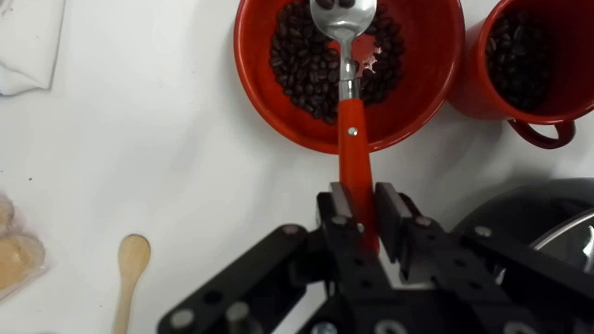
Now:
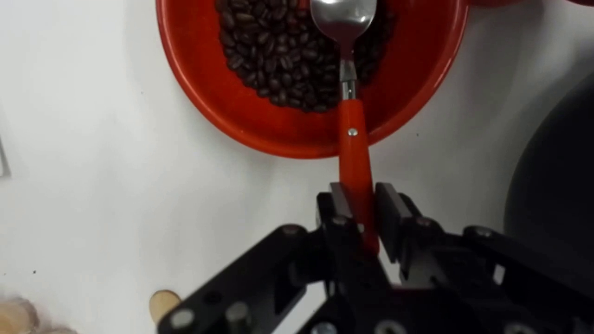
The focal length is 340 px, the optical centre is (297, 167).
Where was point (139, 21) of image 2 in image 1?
[216, 20]
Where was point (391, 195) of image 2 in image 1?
on the gripper
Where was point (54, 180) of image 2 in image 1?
[87, 110]
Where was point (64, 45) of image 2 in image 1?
[148, 12]
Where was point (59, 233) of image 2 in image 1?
[69, 154]
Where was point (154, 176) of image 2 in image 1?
[174, 139]
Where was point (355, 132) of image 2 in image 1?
moved
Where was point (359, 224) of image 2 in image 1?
on the gripper
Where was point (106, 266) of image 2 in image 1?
[98, 197]
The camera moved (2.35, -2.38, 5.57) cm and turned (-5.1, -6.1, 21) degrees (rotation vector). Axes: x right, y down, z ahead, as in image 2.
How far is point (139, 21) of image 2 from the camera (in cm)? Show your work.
Same point in image 1: (216, 20)
Lens distortion: small
Without the rotation = (216, 20) rotated by (5.1, 6.1, -21) degrees = (197, 21)
Parallax in x = 197 - 139 = 58 px
Pixels from centre = 197 - 297 = -100 px
Depth = (focal length × move right - pixels from centre × move ahead) / parallax = (340 × 2.35 - (-100) × 5.57) / 58 = (799 - (-557)) / 58 = 1356 / 58 = 23.4 cm
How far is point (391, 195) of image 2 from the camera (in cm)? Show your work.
Same point in image 1: it moves with the camera, so can't triangulate
Estimated depth ≈ 15.4 cm
